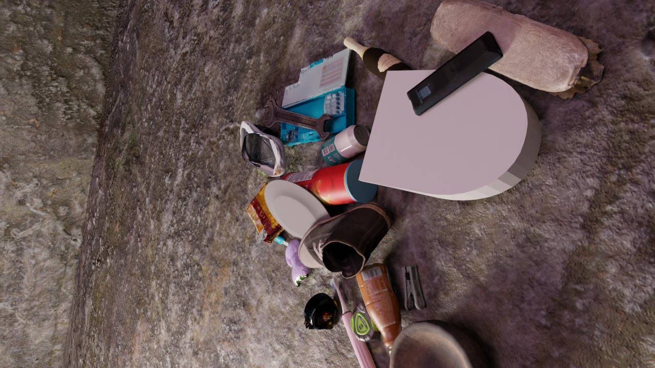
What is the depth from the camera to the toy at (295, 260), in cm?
104.4
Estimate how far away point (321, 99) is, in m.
1.01
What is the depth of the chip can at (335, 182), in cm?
94.4
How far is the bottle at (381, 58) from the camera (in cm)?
88.7
